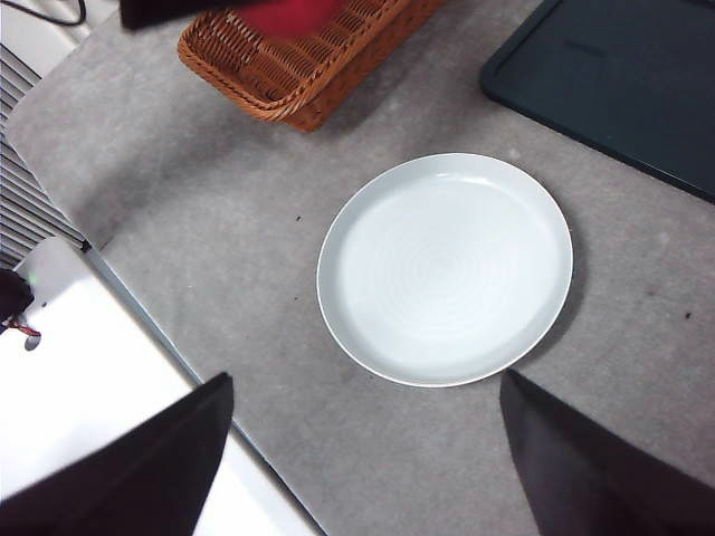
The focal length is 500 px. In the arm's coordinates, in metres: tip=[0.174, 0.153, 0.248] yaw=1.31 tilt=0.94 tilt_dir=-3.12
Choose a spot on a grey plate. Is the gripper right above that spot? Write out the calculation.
Grey plate: pixel (445, 267)
Where the gripper would land: (493, 489)
Offset right in the image ≈ -0.016 m
Offset up in the image ≈ 0.151 m
Image right, in the arm's axes = (cos(yaw), sin(yaw)) = (cos(1.31), sin(1.31)) = (0.258, 0.966)
Image up, in the arm's axes = (-sin(yaw), cos(yaw)) = (-0.966, 0.258)
Move = offset right · image right + offset up · image up = -0.016 · (0.258, 0.966) + 0.151 · (-0.966, 0.258) = (-0.150, 0.024) m
Target = tip + move = (0.174, 0.153) + (-0.150, 0.024) = (0.024, 0.177) m
Length of the move = √((-0.150)² + 0.024²) = 0.152 m
Lined up (within 0.02 m)? 0.152 ≥ 0.02, so no
